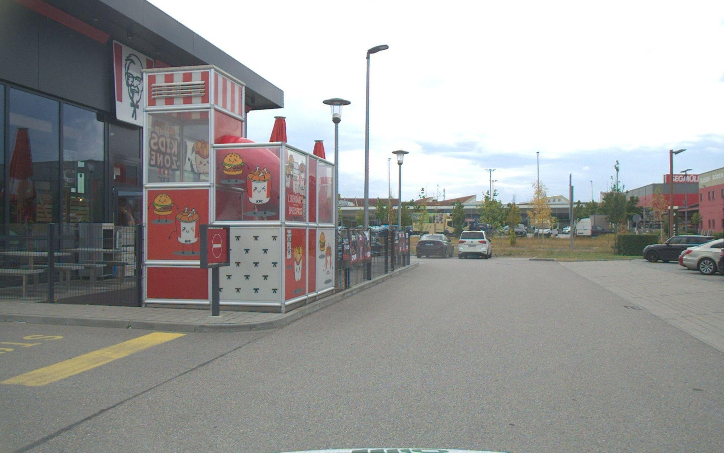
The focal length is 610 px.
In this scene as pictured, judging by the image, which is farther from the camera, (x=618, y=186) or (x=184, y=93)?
(x=618, y=186)

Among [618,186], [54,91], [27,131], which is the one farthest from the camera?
[618,186]

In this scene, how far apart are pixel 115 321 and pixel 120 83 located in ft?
31.0

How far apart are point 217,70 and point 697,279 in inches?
687

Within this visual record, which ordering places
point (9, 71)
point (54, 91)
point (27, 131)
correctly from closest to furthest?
point (9, 71) → point (54, 91) → point (27, 131)

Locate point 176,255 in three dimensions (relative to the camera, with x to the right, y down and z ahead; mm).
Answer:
(-3113, 504, 9896)

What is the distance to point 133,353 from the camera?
6.93 metres

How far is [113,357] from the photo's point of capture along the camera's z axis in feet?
22.4

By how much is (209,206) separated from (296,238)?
1.49m

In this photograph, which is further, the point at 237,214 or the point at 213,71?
the point at 237,214

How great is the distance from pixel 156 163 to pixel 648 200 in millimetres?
69166

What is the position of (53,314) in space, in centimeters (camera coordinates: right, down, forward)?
(-468, 131, 908)

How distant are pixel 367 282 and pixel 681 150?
27.7 metres

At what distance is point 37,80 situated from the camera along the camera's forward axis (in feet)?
43.7

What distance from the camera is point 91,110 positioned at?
50.3 feet

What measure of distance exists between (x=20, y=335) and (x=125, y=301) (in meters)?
2.92

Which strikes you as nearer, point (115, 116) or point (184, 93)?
point (184, 93)

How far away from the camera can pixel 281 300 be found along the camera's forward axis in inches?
375

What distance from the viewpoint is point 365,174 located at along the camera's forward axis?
53.3 feet

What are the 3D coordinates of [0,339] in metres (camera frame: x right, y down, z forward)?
(-4.65, 1.40, 7.71)

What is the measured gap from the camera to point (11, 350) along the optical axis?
7024 millimetres

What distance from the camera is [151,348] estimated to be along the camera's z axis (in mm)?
7327

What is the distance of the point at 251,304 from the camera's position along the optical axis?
958 cm
